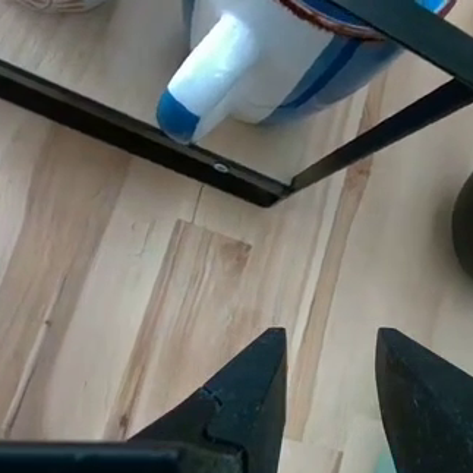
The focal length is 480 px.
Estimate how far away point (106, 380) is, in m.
0.229
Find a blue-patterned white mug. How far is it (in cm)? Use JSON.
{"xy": [286, 53], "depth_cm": 14.2}
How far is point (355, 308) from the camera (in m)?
0.283
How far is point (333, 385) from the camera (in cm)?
27.2
